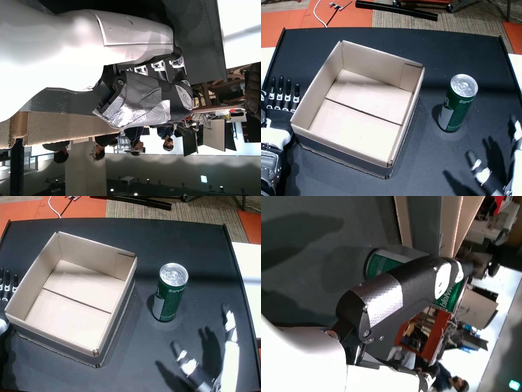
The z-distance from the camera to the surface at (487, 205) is 190 centimetres.
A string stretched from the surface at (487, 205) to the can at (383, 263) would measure 202 centimetres.
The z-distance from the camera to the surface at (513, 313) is 460 centimetres.
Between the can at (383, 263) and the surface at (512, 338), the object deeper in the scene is the surface at (512, 338).
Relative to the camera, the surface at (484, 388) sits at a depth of 459 centimetres.
